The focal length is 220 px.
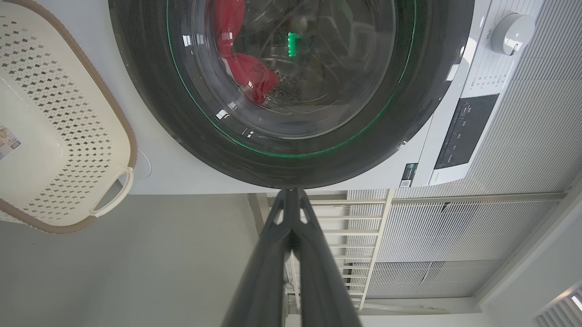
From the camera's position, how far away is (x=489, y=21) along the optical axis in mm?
308

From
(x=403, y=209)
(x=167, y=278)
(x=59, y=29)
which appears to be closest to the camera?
(x=59, y=29)

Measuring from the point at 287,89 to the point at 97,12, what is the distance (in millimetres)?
323

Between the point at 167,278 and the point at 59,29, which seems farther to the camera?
the point at 167,278

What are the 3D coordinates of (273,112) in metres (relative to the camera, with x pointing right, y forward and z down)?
(-0.032, 0.443, -0.092)

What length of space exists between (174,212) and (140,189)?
0.892 feet

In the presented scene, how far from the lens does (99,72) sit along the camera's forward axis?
360 mm

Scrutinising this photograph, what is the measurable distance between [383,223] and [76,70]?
1.741 m

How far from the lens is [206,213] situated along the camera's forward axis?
97.6cm

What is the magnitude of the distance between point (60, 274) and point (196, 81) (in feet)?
1.429

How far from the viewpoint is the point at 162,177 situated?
487 millimetres

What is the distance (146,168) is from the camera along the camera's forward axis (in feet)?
1.549

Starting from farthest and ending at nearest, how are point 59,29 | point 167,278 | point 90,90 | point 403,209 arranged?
point 403,209
point 167,278
point 90,90
point 59,29

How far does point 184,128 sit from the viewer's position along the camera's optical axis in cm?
36.2

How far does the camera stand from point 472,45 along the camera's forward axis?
12.82 inches

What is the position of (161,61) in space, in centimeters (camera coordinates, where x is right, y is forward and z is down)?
(-18.2, 31.1, -13.9)

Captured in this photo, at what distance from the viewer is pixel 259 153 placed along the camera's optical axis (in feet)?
1.295

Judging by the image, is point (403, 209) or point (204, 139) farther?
point (403, 209)

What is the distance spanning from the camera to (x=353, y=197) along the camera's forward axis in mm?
1526

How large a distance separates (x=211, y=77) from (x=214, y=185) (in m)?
0.235

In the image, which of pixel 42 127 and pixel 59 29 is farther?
pixel 42 127

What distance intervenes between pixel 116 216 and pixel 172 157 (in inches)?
9.20

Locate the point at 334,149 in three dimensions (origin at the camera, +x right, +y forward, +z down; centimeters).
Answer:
(7.9, 39.4, -1.7)
